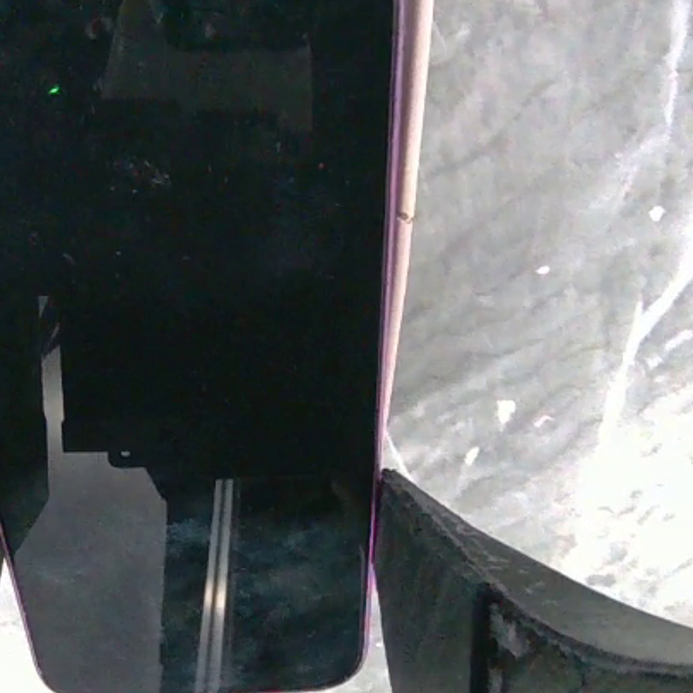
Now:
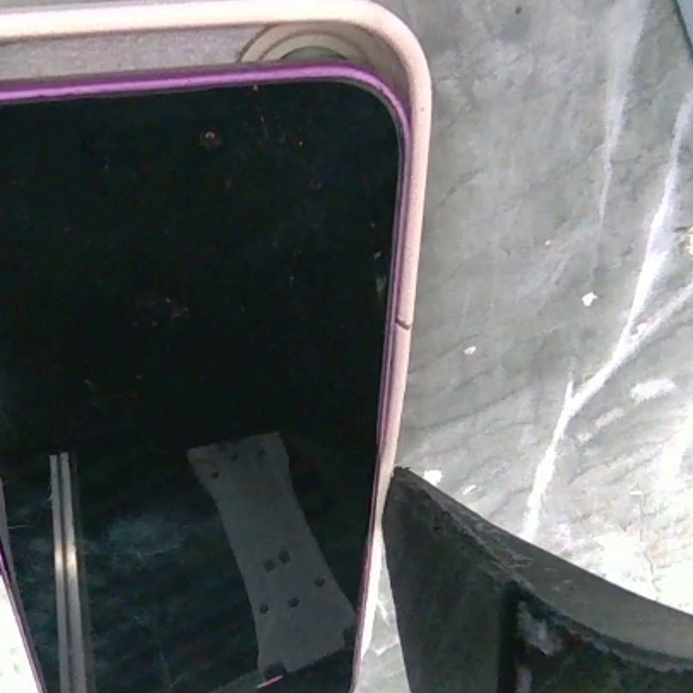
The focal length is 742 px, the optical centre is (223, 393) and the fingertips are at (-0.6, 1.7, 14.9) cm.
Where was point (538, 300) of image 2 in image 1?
[608, 215]
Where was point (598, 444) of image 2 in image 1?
[667, 369]
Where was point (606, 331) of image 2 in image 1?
[674, 247]
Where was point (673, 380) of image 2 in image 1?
out of view
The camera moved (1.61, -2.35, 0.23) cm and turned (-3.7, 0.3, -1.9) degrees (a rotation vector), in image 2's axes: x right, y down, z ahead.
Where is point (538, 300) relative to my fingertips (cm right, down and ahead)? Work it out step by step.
Match in image 1: (608, 215)
Lens distortion: small
Corrected for the turn = (608, 215) rotated by (3.7, -0.3, 1.9) degrees = (616, 177)
Disparity in y = 177 − 300 = -123 px
Pixels from centre = 177 − 393 = -216 px
Depth = (focal length × move down − pixels from centre × move ahead) ÷ disparity = (742 × (-2.35) − (-216) × 0.23) ÷ (-123) = (-1743.7 − (-49.68)) ÷ (-123) = -1694.02 ÷ (-123) = 13.8 cm
Right of the camera = (x − centre x) × depth ÷ focal length = (538 − 223) × 13.8 ÷ 742 = 5.9 cm
Down from the camera = (y − centre y) × depth ÷ focal length = (300 − 393) × 13.8 ÷ 742 = -1.7 cm
From the fingertips = (right, down, depth) − fingertips = (5.9, -1.7, 13.8) − (-0.6, 1.7, 14.9) = (6.5, -3.4, -1.1) cm
Between the fingers? no
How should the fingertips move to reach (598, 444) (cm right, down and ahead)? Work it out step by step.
Match in image 1: (667, 369)
Lens distortion: small
Corrected for the turn = (667, 369) rotated by (3.7, -0.3, 1.9) degrees = (665, 336)
Disparity in y = 336 − 444 = -108 px
Pixels from centre = 336 − 393 = -57 px
Depth = (focal length × move down − pixels from centre × move ahead) ÷ disparity = (742 × (-2.35) − (-57) × 0.23) ÷ (-108) = (-1743.7 − (-13.11)) ÷ (-108) = -1730.59 ÷ (-108) = 16.0 cm
Right of the camera = (x − centre x) × depth ÷ focal length = (598 − 223) × 16.0 ÷ 742 = 8.1 cm
Down from the camera = (y − centre y) × depth ÷ focal length = (444 − 393) × 16.0 ÷ 742 = 1.1 cm
From the fingertips = (right, down, depth) − fingertips = (8.1, 1.1, 16.0) − (-0.6, 1.7, 14.9) = (8.7, -0.6, 1.1) cm
Between the fingers? no
